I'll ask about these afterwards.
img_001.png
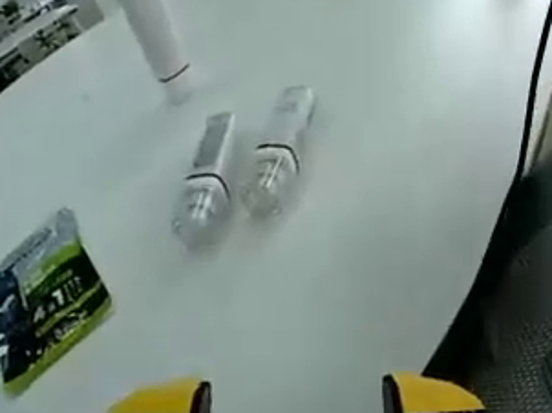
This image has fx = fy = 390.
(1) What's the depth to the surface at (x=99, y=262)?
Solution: Around 26.8cm
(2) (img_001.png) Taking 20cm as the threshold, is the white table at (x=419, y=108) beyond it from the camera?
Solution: Yes
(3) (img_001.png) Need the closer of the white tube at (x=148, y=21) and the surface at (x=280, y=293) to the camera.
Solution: The surface at (x=280, y=293)
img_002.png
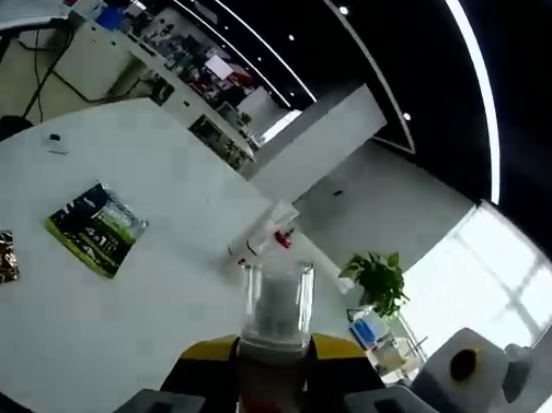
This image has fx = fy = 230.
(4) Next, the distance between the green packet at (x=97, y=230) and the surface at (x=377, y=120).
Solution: Around 325.5cm
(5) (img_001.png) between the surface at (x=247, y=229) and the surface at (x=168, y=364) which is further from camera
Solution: The surface at (x=247, y=229)
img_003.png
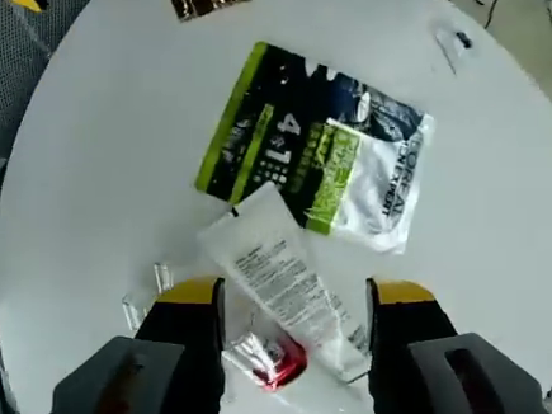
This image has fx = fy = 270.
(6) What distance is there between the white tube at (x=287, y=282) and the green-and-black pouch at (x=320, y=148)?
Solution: Around 10.0cm
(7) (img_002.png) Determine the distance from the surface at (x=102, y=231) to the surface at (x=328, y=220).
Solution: Around 322.4cm
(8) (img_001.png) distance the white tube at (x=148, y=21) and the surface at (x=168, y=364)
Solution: Around 32.8cm
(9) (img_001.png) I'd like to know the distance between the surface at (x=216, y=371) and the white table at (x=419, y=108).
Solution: Around 24.9cm
